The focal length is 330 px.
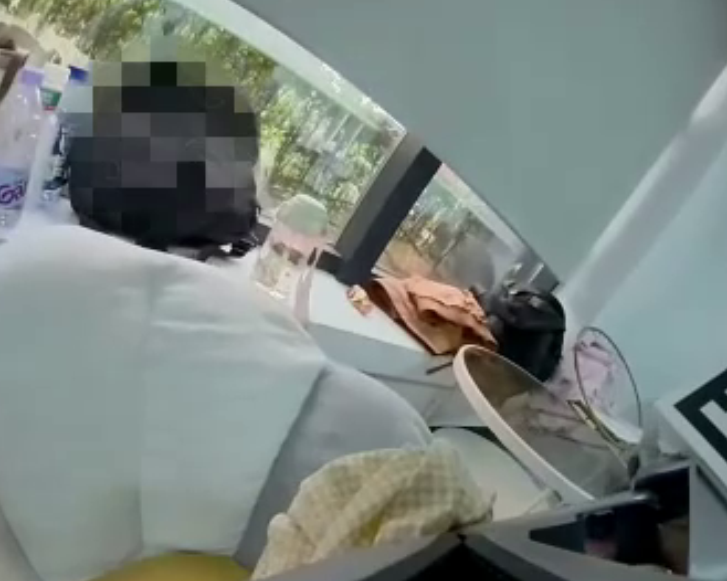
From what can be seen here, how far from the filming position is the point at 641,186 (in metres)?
1.186

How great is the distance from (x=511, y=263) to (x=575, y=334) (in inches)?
19.84

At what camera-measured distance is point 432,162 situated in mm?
849

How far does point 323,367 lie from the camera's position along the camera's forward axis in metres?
0.490

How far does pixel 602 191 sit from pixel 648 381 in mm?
1430

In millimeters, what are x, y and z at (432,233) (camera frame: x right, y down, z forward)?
(260, -231, 1312)

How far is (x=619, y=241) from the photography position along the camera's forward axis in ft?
3.936

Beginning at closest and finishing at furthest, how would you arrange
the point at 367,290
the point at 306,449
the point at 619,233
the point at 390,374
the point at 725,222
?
the point at 306,449 → the point at 390,374 → the point at 367,290 → the point at 619,233 → the point at 725,222

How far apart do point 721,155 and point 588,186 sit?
2.535ft

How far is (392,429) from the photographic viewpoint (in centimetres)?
44.1

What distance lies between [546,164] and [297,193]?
0.768 metres

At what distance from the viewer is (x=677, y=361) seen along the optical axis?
148.6 cm

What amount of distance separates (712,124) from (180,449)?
212.8 cm

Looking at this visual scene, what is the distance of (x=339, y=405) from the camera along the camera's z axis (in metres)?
0.450

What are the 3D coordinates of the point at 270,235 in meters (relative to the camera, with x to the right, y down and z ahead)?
(-0.164, -0.099, 0.617)

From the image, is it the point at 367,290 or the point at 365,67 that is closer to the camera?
the point at 365,67

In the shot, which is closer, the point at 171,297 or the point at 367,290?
the point at 171,297

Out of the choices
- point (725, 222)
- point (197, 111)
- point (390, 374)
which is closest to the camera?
point (197, 111)

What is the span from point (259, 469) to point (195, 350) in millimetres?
167

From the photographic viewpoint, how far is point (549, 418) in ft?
3.040

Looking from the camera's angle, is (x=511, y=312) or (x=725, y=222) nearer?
(x=511, y=312)

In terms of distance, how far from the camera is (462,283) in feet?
4.798

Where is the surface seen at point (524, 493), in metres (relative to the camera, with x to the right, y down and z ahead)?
(0.463, 0.605, 0.788)
